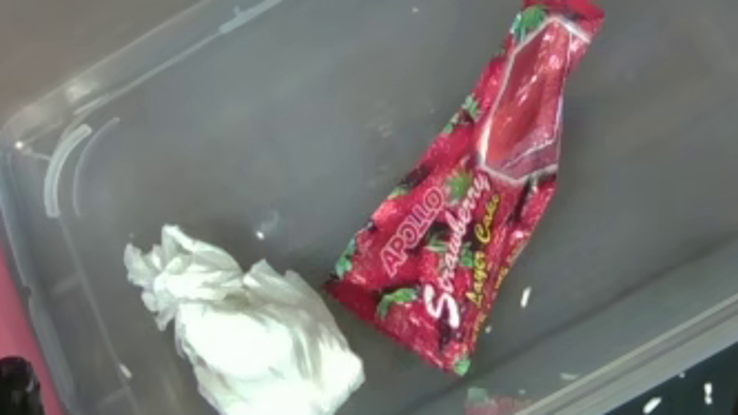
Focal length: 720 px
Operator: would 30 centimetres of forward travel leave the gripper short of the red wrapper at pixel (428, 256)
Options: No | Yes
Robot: No
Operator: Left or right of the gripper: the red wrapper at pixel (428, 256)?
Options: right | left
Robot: right
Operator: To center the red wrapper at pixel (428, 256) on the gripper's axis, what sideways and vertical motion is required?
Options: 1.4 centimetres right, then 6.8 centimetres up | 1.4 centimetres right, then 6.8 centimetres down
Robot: 1.4 centimetres right, then 6.8 centimetres down
